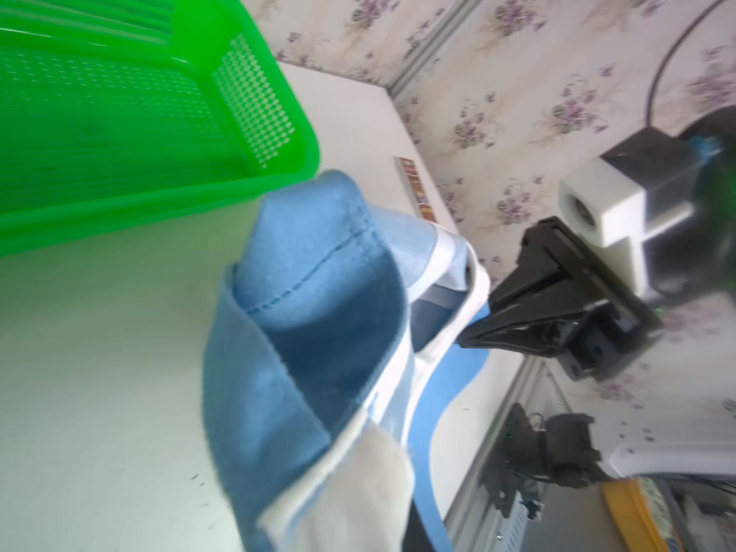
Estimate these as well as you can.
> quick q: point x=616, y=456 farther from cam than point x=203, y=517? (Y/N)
Y
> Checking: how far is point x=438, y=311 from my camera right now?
18.5 cm
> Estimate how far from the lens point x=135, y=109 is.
33.5 cm
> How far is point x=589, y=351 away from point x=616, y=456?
33.2 cm
